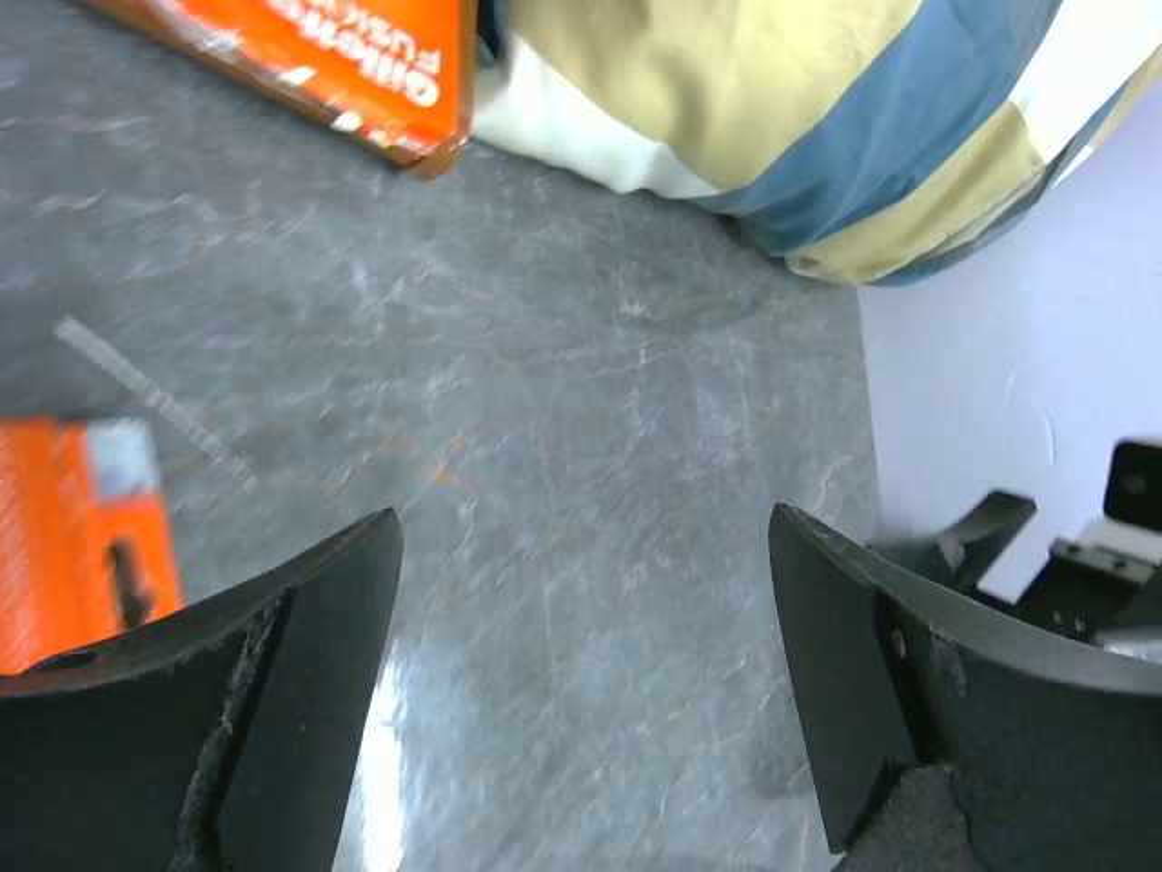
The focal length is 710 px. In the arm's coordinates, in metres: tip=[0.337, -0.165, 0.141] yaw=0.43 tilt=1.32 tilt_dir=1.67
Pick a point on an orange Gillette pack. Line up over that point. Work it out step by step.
Orange Gillette pack: at (86, 558)
Going straight down, the gripper lands at: (269, 566)
Gap right in the image: about -0.056 m
Gap up in the image: about -0.005 m
Image right, in the arm's axes = (cos(yaw), sin(yaw)) = (cos(0.43), sin(0.43)) = (0.909, 0.417)
Image up, in the arm's axes = (-sin(yaw), cos(yaw)) = (-0.417, 0.909)
Move = gap right * image right + gap up * image up = -0.056 * (0.909, 0.417) + (-0.005) * (-0.417, 0.909) = (-0.049, -0.028) m
New position = tip + move = (0.337, -0.165) + (-0.049, -0.028) = (0.288, -0.193) m
Length of the move = sqrt((-0.049)^2 + (-0.028)^2) = 0.056 m
Lined up before the move (within 0.02 m)? 0.056 >= 0.02, so no
